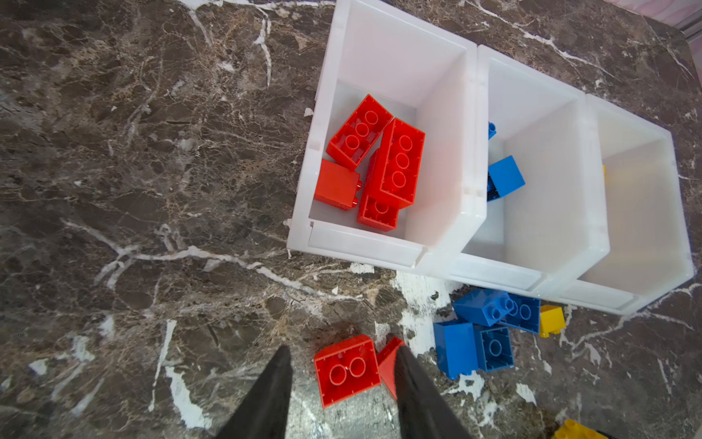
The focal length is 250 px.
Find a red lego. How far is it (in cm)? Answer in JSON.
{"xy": [347, 370], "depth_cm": 19.2}
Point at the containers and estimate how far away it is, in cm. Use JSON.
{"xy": [365, 247], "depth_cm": 19.1}
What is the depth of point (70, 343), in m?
0.166
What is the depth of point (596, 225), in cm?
20.2
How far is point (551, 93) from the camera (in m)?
0.227
